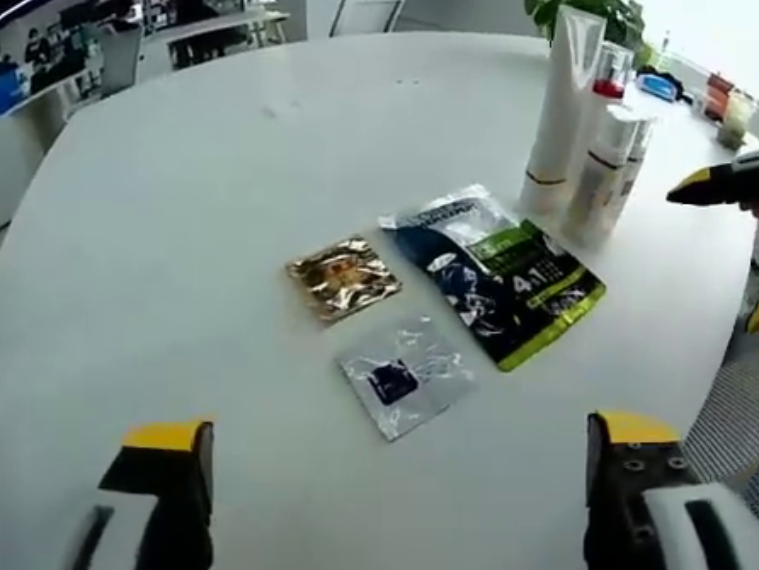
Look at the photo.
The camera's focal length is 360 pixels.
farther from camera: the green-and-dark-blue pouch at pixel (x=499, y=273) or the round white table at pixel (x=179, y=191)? round white table
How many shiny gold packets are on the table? One
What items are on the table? Flat packets, a pouch, a tube, bottles and some small items at the back
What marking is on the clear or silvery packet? It has a dark square printed on it.
